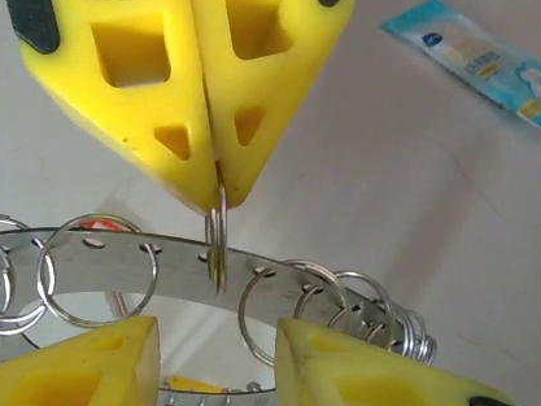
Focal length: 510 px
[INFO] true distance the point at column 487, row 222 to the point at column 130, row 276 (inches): 13
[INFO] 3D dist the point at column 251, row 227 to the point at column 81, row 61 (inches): 10
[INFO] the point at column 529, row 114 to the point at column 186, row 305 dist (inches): 13
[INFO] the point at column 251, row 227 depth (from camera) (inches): 13
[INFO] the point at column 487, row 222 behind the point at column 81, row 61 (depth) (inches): 12
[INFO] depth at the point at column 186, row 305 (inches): 11
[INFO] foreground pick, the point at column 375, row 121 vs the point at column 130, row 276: point at column 130, row 276
